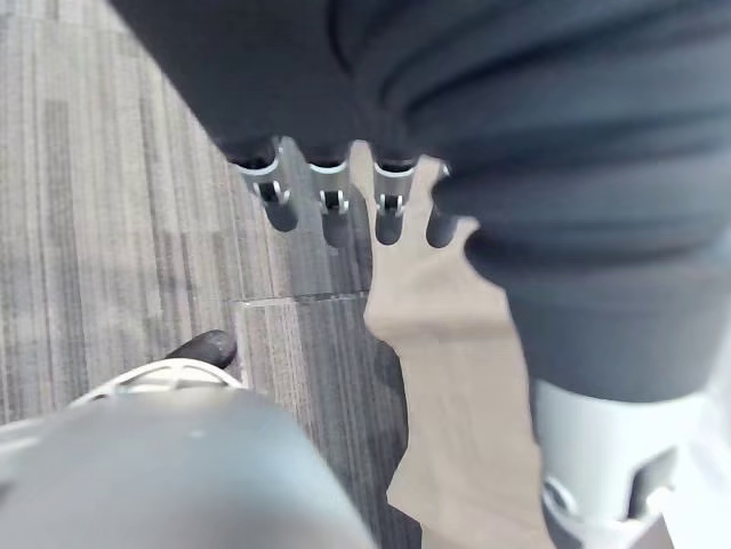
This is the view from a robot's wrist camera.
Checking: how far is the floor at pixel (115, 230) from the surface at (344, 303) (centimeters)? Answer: approximately 39.0 centimeters
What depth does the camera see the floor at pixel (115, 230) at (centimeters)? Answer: approximately 53.5 centimeters
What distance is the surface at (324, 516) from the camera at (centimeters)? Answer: approximately 14.6 centimeters
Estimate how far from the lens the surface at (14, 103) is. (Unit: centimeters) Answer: approximately 50.0 centimeters
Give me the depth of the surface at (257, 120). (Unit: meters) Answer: approximately 0.081 meters
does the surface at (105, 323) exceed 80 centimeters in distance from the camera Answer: nope
